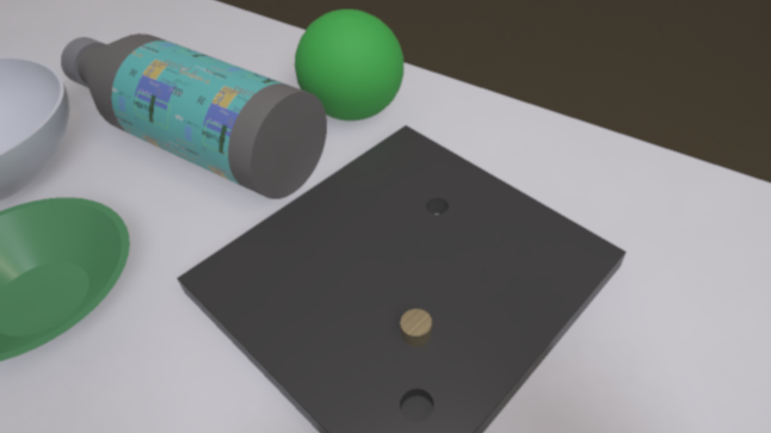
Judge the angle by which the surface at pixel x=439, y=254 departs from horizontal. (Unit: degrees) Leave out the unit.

0

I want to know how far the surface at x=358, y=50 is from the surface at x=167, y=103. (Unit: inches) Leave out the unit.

4.1

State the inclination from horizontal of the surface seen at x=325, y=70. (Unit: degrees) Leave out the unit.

64

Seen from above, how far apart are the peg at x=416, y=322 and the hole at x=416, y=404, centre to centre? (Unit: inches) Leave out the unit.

1.2

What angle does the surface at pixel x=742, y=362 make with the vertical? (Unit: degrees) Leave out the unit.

90

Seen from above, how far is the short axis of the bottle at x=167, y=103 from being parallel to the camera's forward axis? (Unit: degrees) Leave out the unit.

33

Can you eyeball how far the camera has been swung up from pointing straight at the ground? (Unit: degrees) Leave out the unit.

43

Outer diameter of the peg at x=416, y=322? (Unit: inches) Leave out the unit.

0.5

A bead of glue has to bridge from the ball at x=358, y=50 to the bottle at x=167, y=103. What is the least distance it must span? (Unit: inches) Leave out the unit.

0.4

